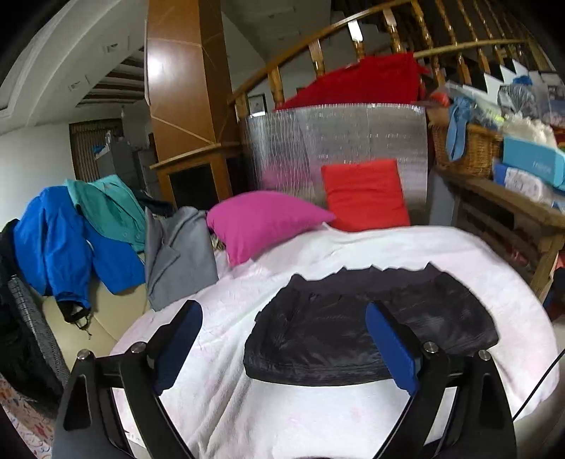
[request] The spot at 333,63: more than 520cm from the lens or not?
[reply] no
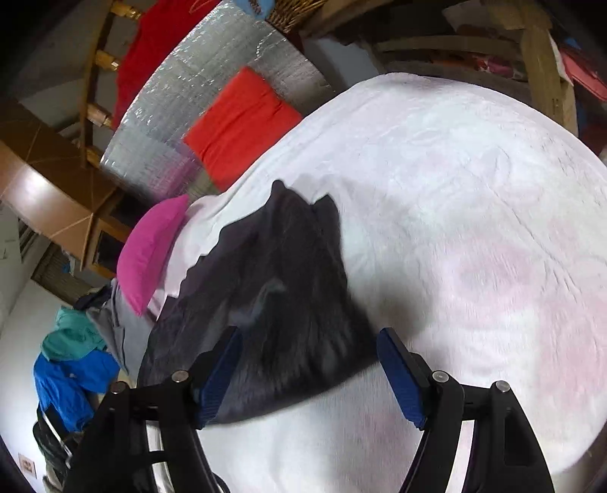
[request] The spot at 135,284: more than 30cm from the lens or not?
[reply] yes
